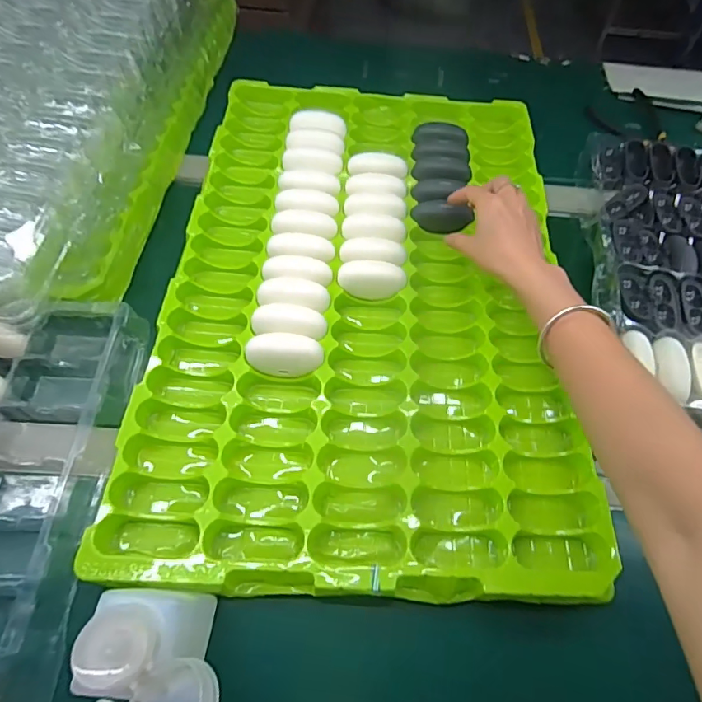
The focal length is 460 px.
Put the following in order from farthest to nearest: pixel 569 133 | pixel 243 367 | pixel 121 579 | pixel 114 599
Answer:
1. pixel 569 133
2. pixel 243 367
3. pixel 121 579
4. pixel 114 599

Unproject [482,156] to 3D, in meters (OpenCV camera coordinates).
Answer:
(0.164, -0.240, 0.551)

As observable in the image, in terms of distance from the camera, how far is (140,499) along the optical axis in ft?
1.269

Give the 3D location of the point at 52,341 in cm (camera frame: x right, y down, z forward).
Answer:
(-27.6, -0.9, 45.5)

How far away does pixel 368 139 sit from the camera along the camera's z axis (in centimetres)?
56.8

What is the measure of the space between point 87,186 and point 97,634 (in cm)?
33.3

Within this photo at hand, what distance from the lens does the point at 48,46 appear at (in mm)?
442

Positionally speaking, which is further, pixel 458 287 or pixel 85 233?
pixel 458 287

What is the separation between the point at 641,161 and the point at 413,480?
0.495m

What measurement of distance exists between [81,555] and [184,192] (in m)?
0.404

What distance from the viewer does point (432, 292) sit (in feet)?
1.601

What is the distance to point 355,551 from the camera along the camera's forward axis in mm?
358

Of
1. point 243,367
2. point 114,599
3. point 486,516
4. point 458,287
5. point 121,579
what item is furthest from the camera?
point 458,287

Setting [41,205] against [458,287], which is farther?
[458,287]

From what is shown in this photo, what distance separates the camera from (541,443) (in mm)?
399

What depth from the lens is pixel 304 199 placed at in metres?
0.503

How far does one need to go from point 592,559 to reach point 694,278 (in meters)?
0.299

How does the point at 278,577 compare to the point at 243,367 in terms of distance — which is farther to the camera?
the point at 243,367

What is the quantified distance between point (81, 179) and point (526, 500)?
45.2 centimetres

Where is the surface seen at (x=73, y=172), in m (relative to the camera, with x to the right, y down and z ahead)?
(-0.220, -0.143, 0.386)

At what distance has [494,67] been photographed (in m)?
0.684

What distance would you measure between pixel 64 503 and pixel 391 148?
1.611 feet

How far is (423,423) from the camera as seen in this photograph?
0.412 meters
